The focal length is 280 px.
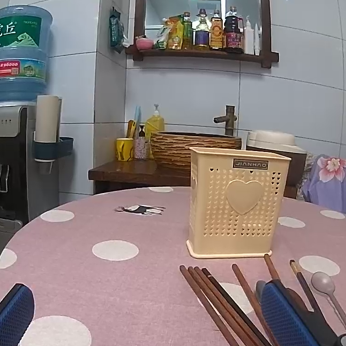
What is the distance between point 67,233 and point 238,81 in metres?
1.21

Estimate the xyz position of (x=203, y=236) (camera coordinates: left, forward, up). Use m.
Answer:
(-0.045, 0.401, -0.090)

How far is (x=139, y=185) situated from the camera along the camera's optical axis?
1.09 meters

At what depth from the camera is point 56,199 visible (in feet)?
3.79

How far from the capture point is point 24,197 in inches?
35.83

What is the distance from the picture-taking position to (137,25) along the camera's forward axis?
1378 millimetres

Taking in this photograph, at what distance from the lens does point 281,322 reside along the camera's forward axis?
87 mm

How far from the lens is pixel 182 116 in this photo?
1455mm

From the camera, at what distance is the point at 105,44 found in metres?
1.14

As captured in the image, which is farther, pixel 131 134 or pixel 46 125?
pixel 131 134

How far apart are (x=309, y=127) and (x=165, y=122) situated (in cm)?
77.1

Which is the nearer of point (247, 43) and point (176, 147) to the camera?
point (176, 147)

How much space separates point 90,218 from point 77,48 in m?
0.83

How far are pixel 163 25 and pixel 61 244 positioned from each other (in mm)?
1286

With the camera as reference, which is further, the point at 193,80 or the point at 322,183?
the point at 193,80

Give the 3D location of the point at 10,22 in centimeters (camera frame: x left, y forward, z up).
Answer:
(57.9, 81.7, 58.1)

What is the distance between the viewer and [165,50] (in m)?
1.32

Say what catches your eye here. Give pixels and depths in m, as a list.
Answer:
- chopsticks [242, 330]: 0.243 m
- plastic spoon [329, 295]: 0.303 m
